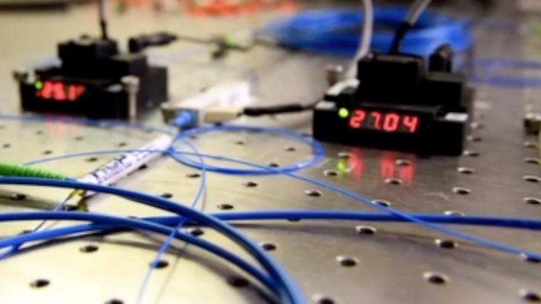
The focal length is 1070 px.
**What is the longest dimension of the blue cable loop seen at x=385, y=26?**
About 5.6 inches

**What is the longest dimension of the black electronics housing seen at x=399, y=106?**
About 2.8 inches

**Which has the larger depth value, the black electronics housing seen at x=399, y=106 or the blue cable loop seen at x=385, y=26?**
The blue cable loop

